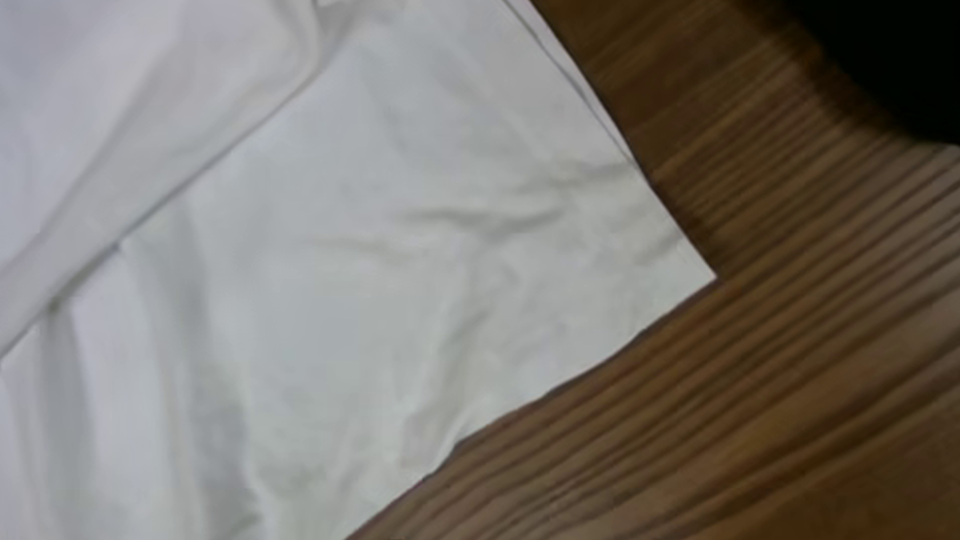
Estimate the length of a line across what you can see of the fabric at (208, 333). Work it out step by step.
True size ≈ 19.0 cm
Edge pixels: (81, 168), (357, 526)
Apparent size = √((357 - 81)² + (526 - 168)²) = 452 px
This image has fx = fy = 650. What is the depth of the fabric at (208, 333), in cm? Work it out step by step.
Distance = focal length · true size / apparent size = 650 · 19.0 / 452 = 27.3 cm
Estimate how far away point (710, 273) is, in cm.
24.8
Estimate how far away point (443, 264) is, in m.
0.26
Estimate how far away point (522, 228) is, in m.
0.25
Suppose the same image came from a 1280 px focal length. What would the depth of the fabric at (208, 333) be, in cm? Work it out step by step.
Distance = focal length · true size / apparent size = 1280 · 19.0 / 452 = 53.8 cm
